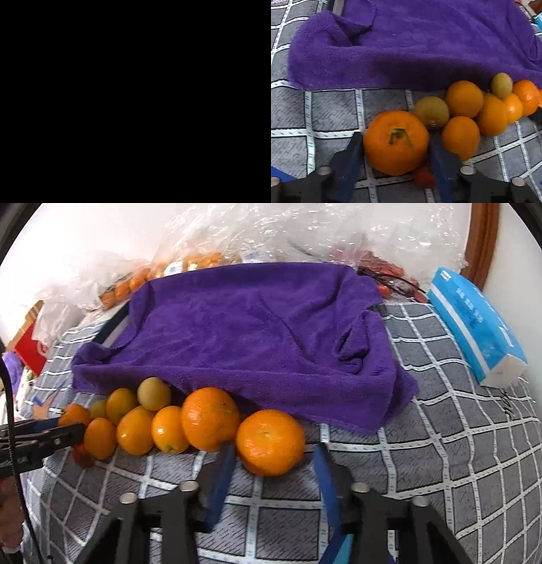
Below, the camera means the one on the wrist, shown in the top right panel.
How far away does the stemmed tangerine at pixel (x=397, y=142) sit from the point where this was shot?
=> 3.7 inches
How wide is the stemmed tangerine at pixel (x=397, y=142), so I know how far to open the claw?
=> 1.5 inches
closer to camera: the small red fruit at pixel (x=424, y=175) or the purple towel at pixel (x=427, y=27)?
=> the small red fruit
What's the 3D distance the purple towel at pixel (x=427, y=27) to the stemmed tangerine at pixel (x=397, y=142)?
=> 5.8 inches
